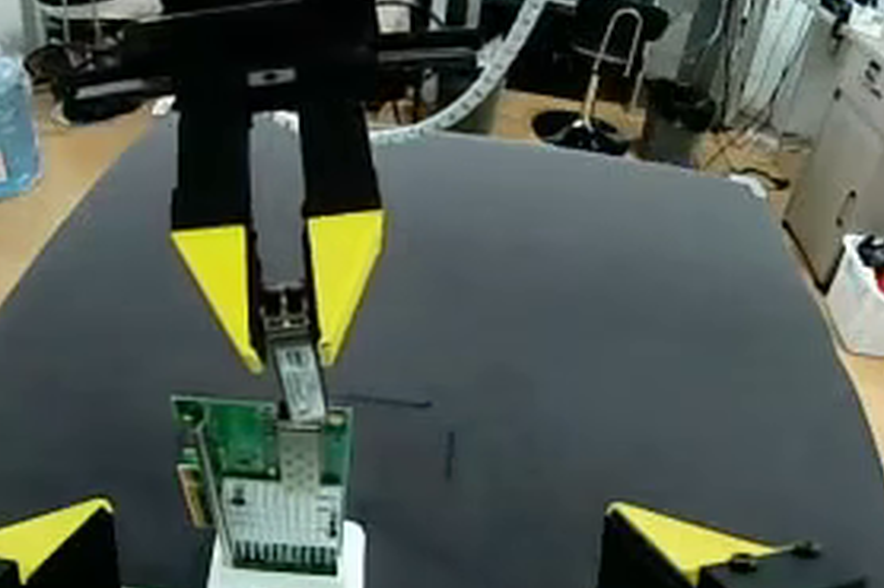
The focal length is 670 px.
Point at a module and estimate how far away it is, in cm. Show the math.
Pixel: (265, 478)
Opposite edges: (178, 477), (346, 494)
Apparent span = √((346 − 178)² + (494 − 477)²) = 169 px
True span ≈ 6.8 cm
Distance = focal length × true span / apparent span = 670 × 6.8 / 169 = 27.0 cm
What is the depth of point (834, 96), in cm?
167.0
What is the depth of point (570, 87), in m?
2.541
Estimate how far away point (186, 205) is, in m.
0.203
